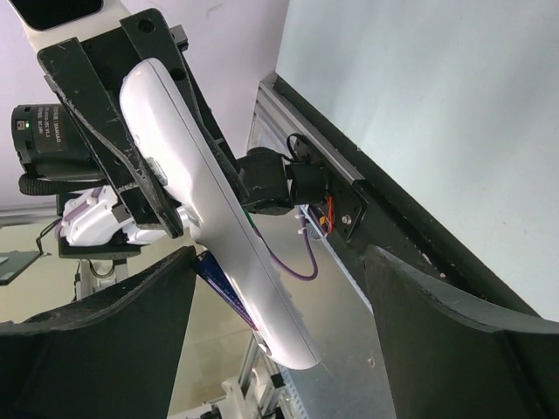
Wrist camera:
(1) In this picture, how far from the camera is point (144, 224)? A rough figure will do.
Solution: About 19 centimeters
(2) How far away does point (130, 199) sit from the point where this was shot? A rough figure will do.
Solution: About 19 centimeters
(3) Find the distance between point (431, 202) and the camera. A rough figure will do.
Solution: About 37 centimeters
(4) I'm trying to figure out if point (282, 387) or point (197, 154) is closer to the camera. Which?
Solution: Point (197, 154)
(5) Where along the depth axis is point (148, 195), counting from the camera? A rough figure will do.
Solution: About 14 centimeters
